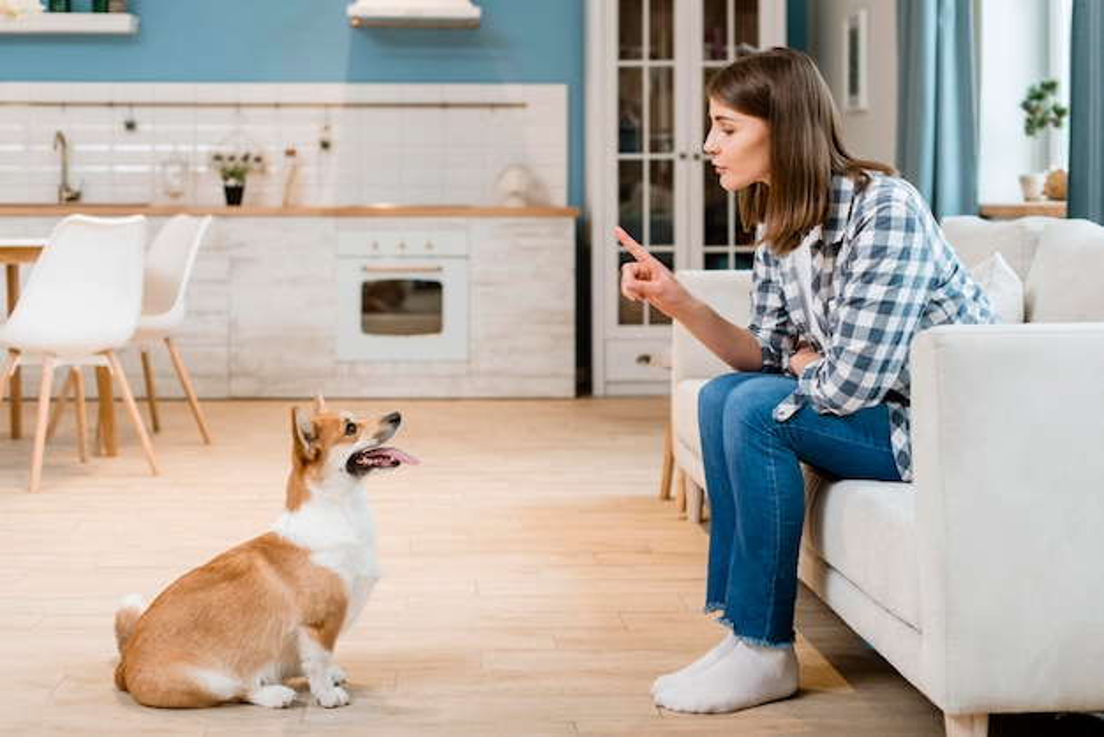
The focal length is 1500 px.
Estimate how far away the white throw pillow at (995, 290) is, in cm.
283.4
